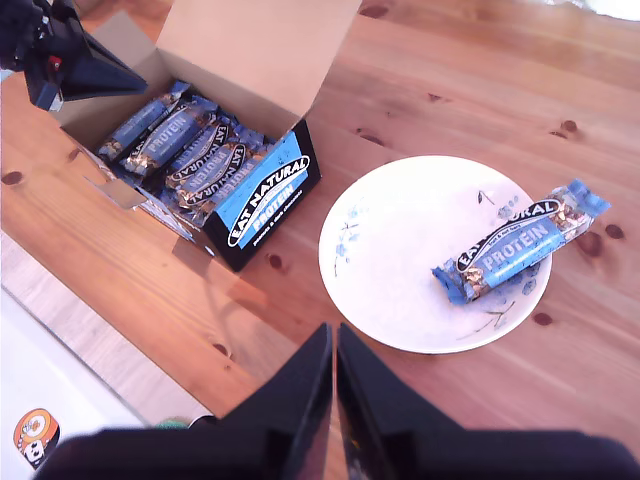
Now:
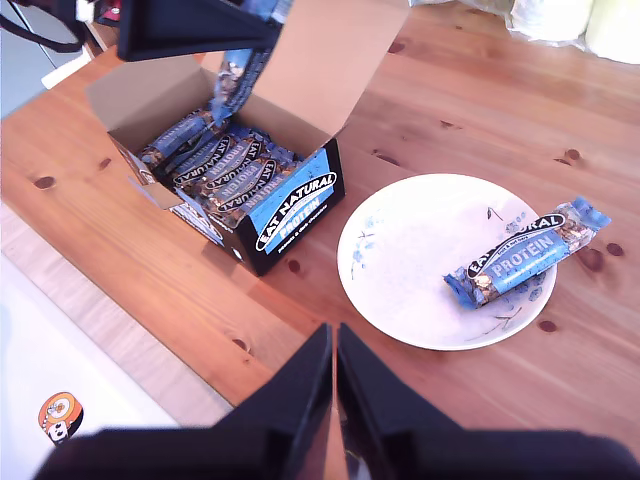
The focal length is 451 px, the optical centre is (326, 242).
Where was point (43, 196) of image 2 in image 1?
[11, 193]
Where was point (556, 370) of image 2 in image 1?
[552, 367]
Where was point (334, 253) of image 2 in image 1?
[315, 245]
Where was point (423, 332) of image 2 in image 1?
[411, 331]
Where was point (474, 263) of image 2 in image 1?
[464, 255]
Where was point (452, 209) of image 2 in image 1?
[440, 194]
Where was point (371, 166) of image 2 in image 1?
[353, 147]
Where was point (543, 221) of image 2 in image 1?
[537, 208]
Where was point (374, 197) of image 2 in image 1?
[358, 184]
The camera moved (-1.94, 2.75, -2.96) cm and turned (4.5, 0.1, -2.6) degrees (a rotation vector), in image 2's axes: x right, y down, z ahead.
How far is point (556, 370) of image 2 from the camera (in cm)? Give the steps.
In image 1: (552, 367)
Lens distortion: small
With the camera's turn undone = (552, 367) rotated by (-4.5, -0.1, 2.6) degrees = (550, 416)
Parallax in y = 416 - 370 = 46 px
Pixels from centre = 416 - 242 = 174 px
Depth = (focal length * move down - pixels from centre * move ahead) / parallax = (451 * 2.75 - 174 * (-2.96)) / 46 = (1240.25 - (-515.04)) / 46 = 1755.29 / 46 = 38.2 cm
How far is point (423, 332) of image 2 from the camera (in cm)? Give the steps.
In image 1: (411, 331)
Lens distortion: small
With the camera's turn undone = (411, 331) rotated by (-4.5, -0.1, 2.6) degrees = (407, 372)
Parallax in y = 372 - 332 = 40 px
Pixels from centre = 372 - 242 = 130 px
Depth = (focal length * move down - pixels from centre * move ahead) / parallax = (451 * 2.75 - 130 * (-2.96)) / 40 = (1240.25 - (-384.8)) / 40 = 1625.05 / 40 = 40.6 cm
